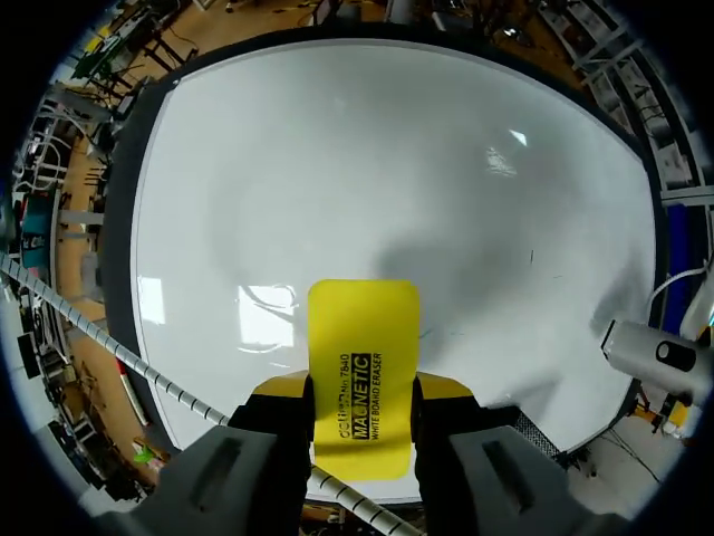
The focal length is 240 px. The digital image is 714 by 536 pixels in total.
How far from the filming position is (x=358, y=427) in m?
0.086

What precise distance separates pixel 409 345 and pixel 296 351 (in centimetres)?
13.1

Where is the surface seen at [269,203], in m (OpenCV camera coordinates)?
(-0.079, -0.059, 0.182)

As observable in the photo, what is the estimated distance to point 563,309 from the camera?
0.607ft

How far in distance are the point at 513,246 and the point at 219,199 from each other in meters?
0.275

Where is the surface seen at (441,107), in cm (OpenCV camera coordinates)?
(7.4, -15.6, 17.3)

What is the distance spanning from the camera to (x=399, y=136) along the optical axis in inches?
6.95

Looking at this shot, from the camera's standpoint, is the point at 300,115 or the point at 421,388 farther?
the point at 300,115

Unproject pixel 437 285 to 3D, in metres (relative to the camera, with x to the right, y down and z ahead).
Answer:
(0.061, 0.010, 0.185)

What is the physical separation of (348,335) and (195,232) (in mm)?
193

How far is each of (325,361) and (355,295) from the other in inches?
1.17

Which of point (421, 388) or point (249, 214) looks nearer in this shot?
point (421, 388)

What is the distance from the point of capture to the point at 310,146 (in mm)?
178

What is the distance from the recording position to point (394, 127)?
17.6 centimetres

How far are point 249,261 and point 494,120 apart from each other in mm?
272

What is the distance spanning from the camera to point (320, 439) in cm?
8.5

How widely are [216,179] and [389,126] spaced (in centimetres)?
16.7

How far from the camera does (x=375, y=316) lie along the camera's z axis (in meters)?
0.094

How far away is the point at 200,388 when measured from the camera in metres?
0.198

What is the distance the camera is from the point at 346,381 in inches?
3.51

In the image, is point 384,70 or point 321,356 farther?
point 384,70
